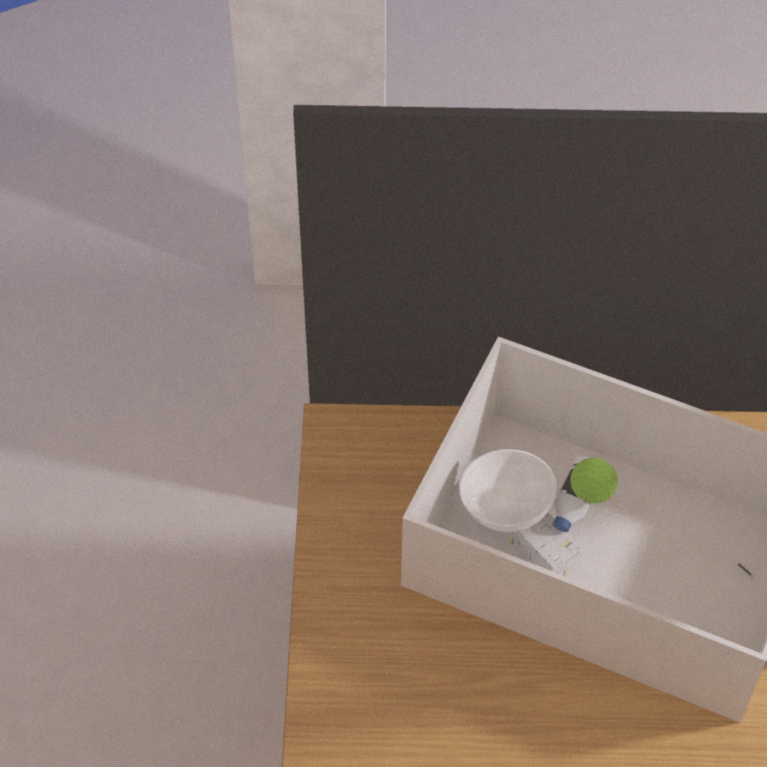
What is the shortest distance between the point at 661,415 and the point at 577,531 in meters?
0.252

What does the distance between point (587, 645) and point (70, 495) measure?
152.9 cm

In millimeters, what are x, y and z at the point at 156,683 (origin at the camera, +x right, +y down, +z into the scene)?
(-480, 634, 3563)

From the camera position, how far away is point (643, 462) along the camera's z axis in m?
2.974

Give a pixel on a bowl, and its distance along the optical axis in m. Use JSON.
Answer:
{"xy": [508, 489], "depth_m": 2.878}

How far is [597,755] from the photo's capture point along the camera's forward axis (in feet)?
8.781

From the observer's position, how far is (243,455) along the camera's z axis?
12.802 feet

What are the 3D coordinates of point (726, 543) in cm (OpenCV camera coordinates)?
(59.2, 27.6, 290.2)

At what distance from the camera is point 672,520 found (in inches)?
115.31

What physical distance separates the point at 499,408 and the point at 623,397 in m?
0.269

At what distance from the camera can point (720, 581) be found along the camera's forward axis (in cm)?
285.9

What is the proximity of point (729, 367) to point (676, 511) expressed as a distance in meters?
0.502

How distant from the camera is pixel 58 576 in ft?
12.182

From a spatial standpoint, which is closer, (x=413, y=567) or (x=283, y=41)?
(x=413, y=567)

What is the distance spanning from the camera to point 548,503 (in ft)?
9.240

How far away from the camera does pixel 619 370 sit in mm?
3350

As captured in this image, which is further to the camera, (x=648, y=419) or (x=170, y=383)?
(x=170, y=383)

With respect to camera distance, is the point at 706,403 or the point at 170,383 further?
the point at 170,383
